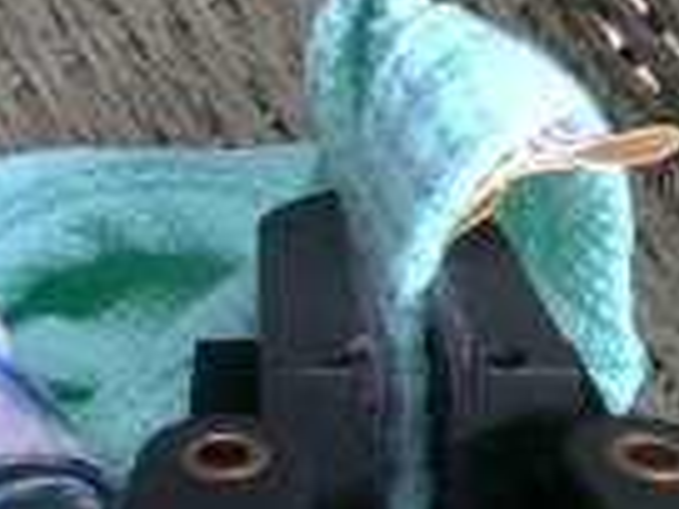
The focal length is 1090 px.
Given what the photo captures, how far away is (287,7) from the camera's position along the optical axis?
0.617ft

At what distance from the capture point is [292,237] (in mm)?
100

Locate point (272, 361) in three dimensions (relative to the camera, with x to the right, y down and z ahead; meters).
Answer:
(-0.005, 0.008, 0.081)

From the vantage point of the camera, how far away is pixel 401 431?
87 millimetres

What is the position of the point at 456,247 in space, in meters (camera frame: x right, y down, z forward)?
(0.010, -0.001, 0.096)

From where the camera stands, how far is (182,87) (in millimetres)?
180

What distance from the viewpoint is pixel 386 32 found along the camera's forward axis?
107 millimetres

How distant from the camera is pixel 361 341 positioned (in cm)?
8.3

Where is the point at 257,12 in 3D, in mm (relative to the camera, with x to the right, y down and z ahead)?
(-15, -42, 186)

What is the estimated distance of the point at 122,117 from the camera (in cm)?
17.5

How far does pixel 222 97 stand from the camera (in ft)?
0.593

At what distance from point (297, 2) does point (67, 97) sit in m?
0.044

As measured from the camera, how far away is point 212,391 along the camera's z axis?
86mm
